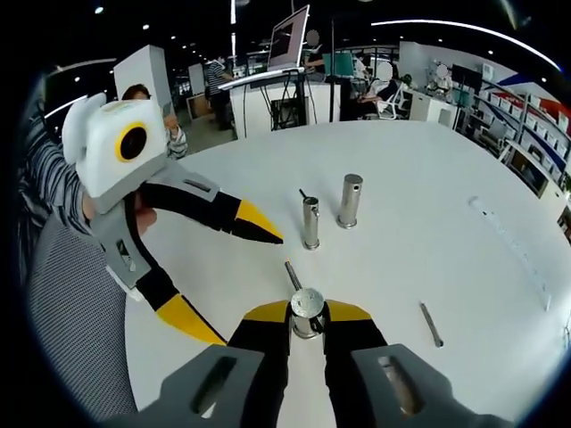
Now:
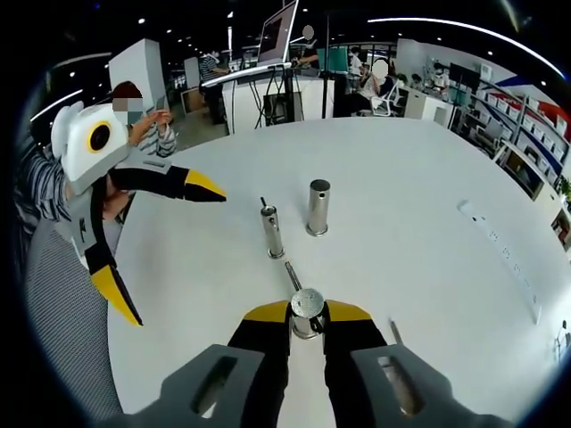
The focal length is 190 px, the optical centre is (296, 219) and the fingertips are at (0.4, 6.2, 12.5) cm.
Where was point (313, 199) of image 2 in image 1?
[347, 192]
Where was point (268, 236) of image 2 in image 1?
[307, 226]
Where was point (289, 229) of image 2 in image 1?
[323, 221]
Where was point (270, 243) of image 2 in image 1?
[308, 233]
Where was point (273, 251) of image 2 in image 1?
[308, 241]
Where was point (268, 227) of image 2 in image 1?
[309, 217]
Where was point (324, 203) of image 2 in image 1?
[356, 196]
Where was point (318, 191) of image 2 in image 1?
[353, 183]
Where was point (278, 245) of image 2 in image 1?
[314, 236]
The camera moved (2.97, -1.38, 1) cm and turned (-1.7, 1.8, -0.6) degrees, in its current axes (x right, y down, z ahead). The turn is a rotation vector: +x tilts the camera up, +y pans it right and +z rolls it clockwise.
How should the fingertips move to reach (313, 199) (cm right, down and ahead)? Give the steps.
In image 1: (347, 192)
Lens distortion: small
Corrected for the turn = (347, 192) rotated by (1.7, -1.8, 0.6) degrees = (341, 187)
Shift in x = 341 − 313 = 28 px
Pixels from centre = 341 − 296 = 45 px
Depth = (focal length × move right − pixels from centre × move ahead) ÷ shift = (190 × 2.97 − 45 × 1) ÷ 28 = (564.3 − 45) ÷ 28 = 519.3 ÷ 28 = 18.5 cm
Right of the camera = (x − centre x) × depth ÷ focal length = (313 − 296) × 18.5 ÷ 190 = 1.7 cm
Down from the camera = (y − centre y) × depth ÷ focal length = (199 − 219) × 18.5 ÷ 190 = -1.9 cm
From the fingertips = (right, down, depth) − fingertips = (1.7, -1.9, 18.5) − (0.4, 6.2, 12.5) = (1.3, -8.1, 6.0) cm
Between the fingers? no
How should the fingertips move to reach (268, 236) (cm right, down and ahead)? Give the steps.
In image 1: (307, 226)
Lens distortion: small
Corrected for the turn = (307, 226) rotated by (1.7, -1.8, 0.6) degrees = (301, 220)
Shift in x = 301 − 268 = 33 px
Pixels from centre = 301 − 296 = 5 px
Depth = (focal length × move right − pixels from centre × move ahead) ÷ shift = (190 × 2.97 − 5 × 1) ÷ 33 = (564.3 − 5) ÷ 33 = 559.3 ÷ 33 = 16.9 cm
Right of the camera = (x − centre x) × depth ÷ focal length = (268 − 296) × 16.9 ÷ 190 = -2.5 cm
Down from the camera = (y − centre y) × depth ÷ focal length = (236 − 219) × 16.9 ÷ 190 = 1.5 cm
From the fingertips = (right, down, depth) − fingertips = (-2.5, 1.5, 16.9) − (0.4, 6.2, 12.5) = (-2.9, -4.7, 4.4) cm
Between the fingers? no
